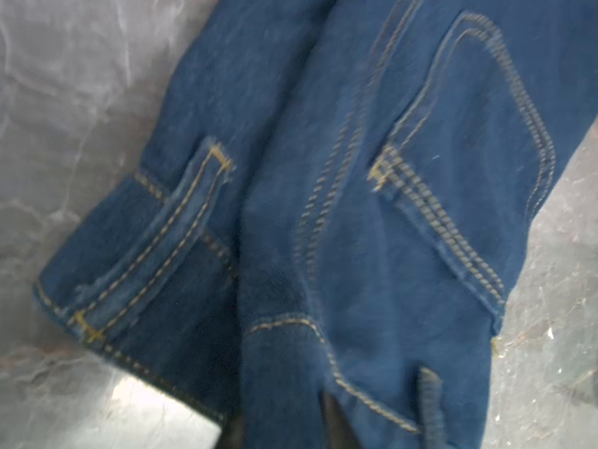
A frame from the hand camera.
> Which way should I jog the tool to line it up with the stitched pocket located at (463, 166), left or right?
right
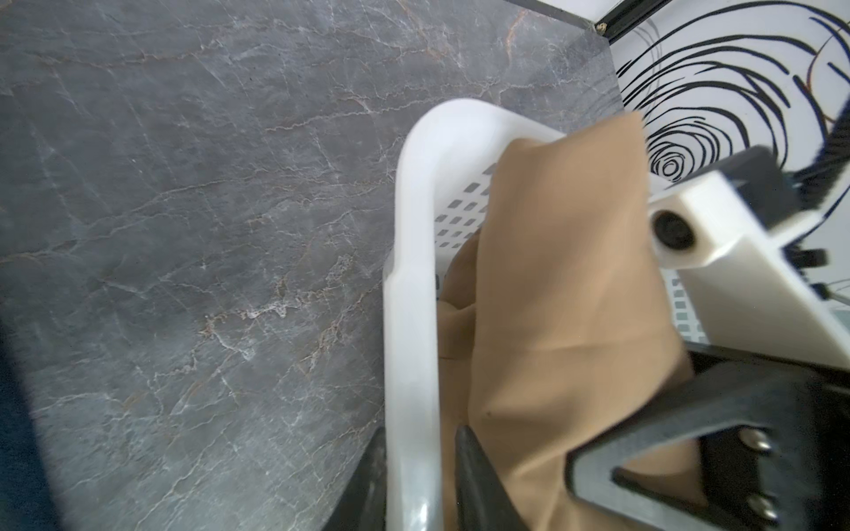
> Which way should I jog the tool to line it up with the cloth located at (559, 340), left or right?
right
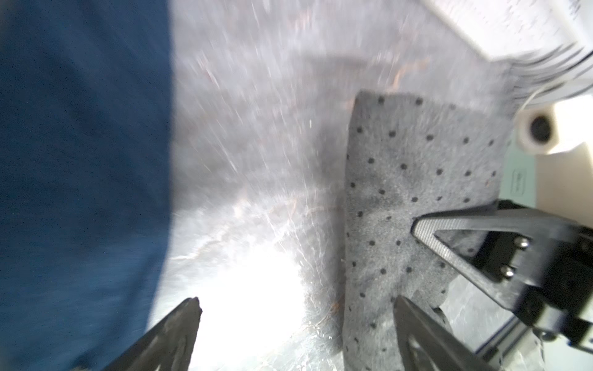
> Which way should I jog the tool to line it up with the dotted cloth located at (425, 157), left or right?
right
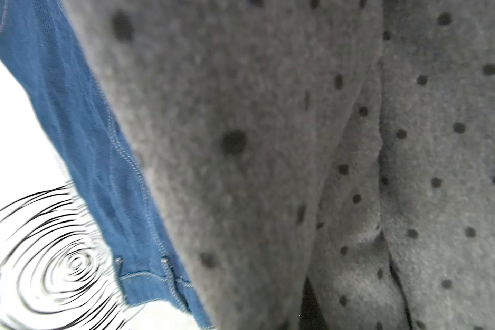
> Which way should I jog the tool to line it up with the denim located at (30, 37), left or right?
left
